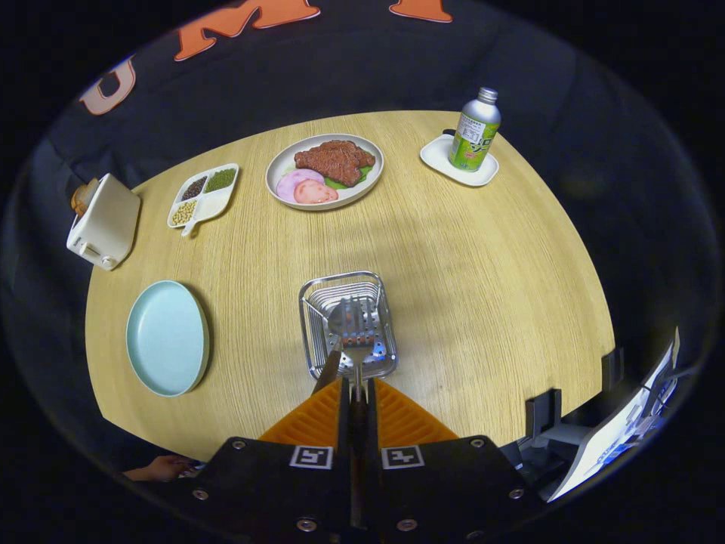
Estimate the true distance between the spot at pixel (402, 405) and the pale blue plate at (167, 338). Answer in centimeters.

I'd say 40.0 centimeters.

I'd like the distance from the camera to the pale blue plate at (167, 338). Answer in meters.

That's 0.302 meters.

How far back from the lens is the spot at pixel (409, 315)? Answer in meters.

Somewhere near 0.303 meters.

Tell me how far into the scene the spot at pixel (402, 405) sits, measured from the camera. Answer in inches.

It's about 4.0 inches away.

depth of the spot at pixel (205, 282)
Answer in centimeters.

Estimated at 34.8 centimeters.

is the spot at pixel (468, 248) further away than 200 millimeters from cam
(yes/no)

yes

